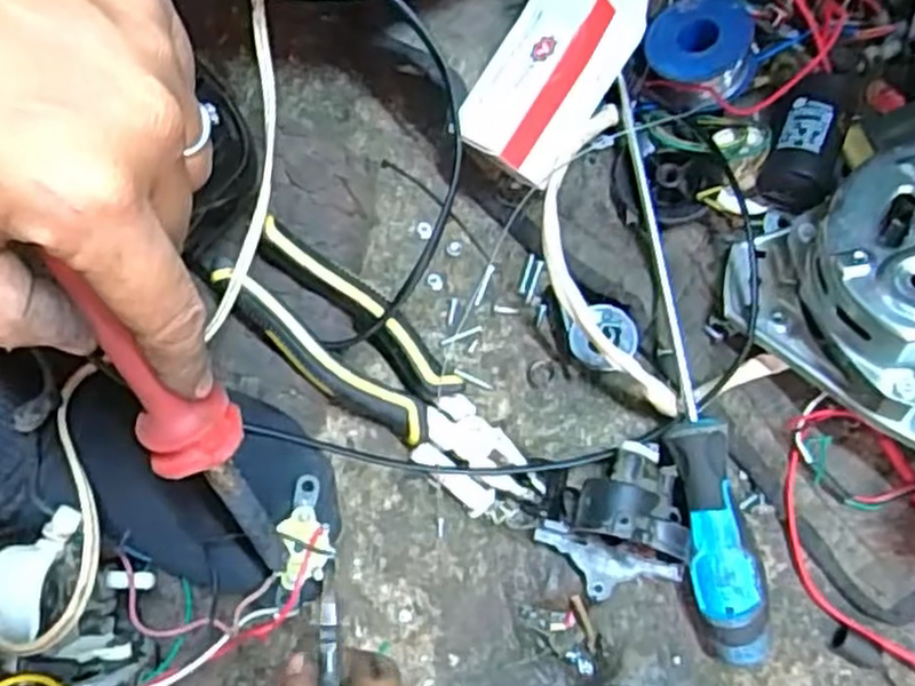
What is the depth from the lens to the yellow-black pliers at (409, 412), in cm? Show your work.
Edges: (259, 248), (544, 492)
Actual span across the view ≈ 19.0 cm
Span in the image = √((544 - 259)² + (492 - 248)²) = 375 px
Focal length ≈ 850 px
Distance from the camera = focal length × actual span / span in the image = 850 × 19.0 / 375 = 43.1 cm
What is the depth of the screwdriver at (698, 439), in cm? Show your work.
Edges: (624, 80), (739, 665)
Actual span across the view ≈ 29.6 cm
Span in the image = √((739 - 624)² + (665 - 80)²) = 596 px
Distance from the camera = focal length × actual span / span in the image = 850 × 29.6 / 596 = 42.2 cm
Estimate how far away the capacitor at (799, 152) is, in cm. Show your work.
Edges: (822, 71), (791, 214)
Actual span across the view ≈ 7.4 cm
Span in the image = √((822 - 791)² + (214 - 71)²) = 146 px
Distance from the camera = focal length × actual span / span in the image = 850 × 7.4 / 146 = 43.1 cm
